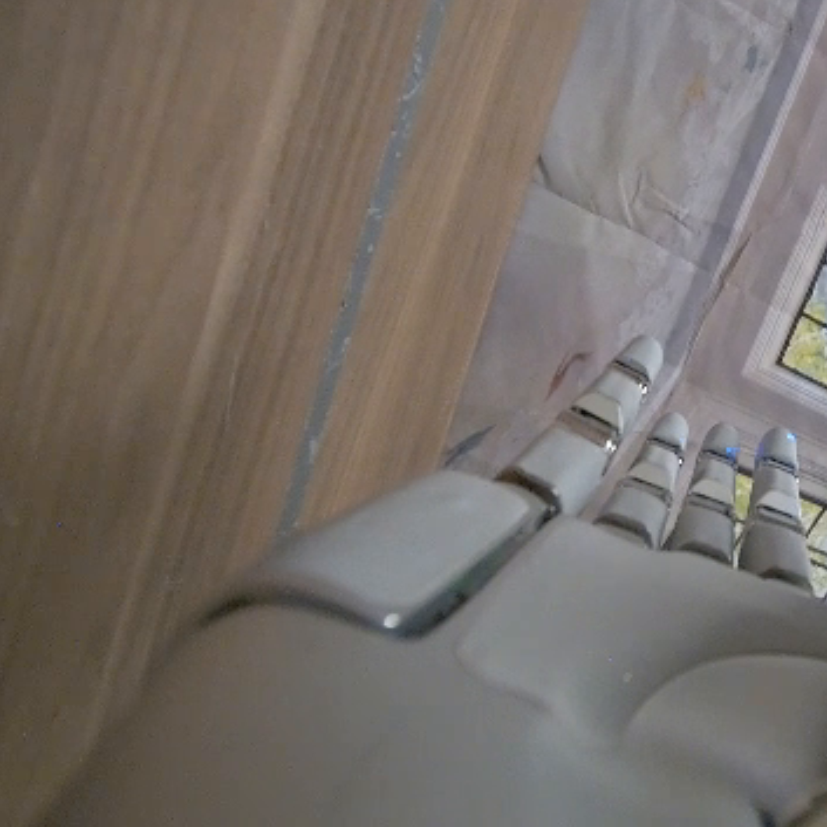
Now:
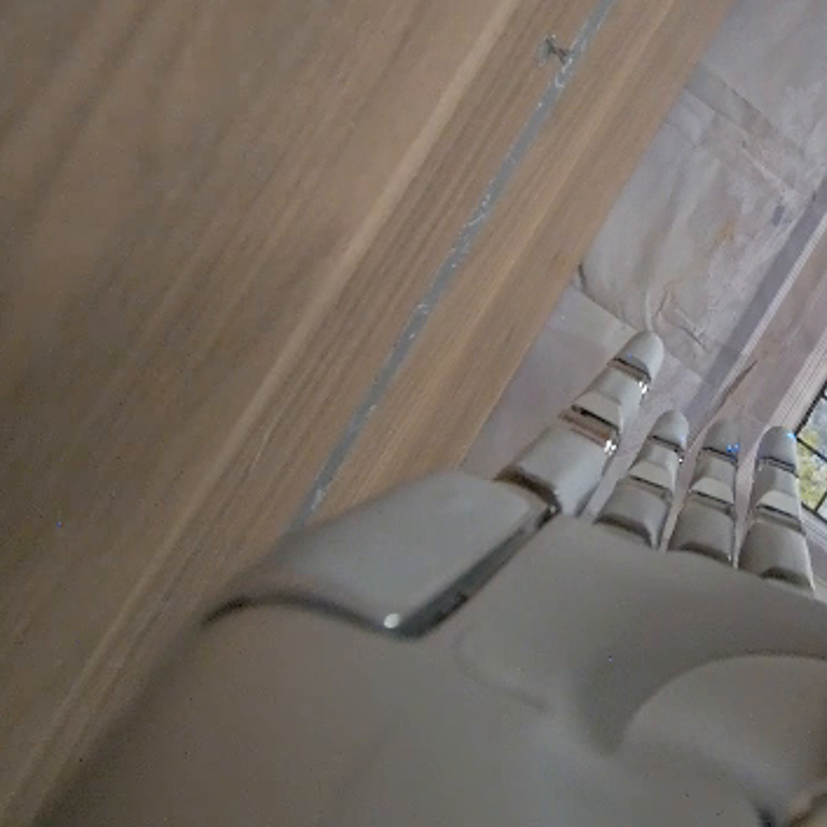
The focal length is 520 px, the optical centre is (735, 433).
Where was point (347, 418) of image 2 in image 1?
[322, 352]
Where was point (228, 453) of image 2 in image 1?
[193, 402]
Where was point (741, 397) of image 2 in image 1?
[739, 278]
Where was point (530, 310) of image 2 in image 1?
[496, 214]
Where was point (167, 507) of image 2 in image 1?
[140, 470]
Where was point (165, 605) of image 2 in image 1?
[178, 578]
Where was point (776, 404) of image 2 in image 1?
[777, 279]
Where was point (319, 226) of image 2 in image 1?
[215, 93]
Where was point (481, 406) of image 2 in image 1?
[465, 332]
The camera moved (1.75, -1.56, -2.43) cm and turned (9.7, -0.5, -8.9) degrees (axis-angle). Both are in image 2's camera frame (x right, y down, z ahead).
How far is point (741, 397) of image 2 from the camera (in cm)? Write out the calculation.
Match in image 1: (739, 278)
Lens distortion: small, but non-square pixels can throw off triangulation
Estimated depth ≈ 58.1 cm
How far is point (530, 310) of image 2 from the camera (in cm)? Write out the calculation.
Match in image 1: (496, 214)
Lens distortion: small, but non-square pixels can throw off triangulation
Estimated depth ≈ 48.0 cm
